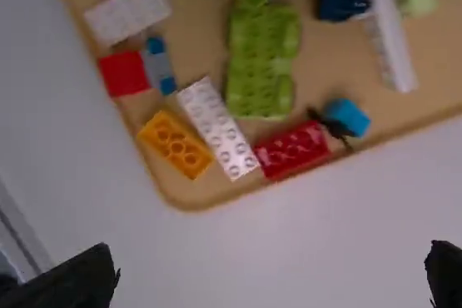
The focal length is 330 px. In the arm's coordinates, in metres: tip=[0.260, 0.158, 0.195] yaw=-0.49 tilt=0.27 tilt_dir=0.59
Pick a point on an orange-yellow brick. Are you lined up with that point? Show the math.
Orange-yellow brick: pixel (162, 133)
Spot straight below the gripper: (242, 130)
Gap right in the image ≈ -0.070 m
Gap up in the image ≈ 0.001 m
Image right, in the arm's axes = (cos(yaw), sin(yaw)) = (cos(-0.49), sin(-0.49)) = (0.882, -0.471)
Image up, in the arm's axes = (-sin(yaw), cos(yaw)) = (0.471, 0.882)
Move = gap right * image right + gap up * image up = -0.070 * (0.882, -0.471) + 0.001 * (0.471, 0.882) = (-0.061, 0.034) m
Target = tip + move = (0.260, 0.158) + (-0.061, 0.034) = (0.199, 0.192) m
Length of the move = sqrt((-0.061)^2 + 0.034^2) = 0.070 m
Lined up (within 0.02 m)? 0.070 >= 0.02, so no
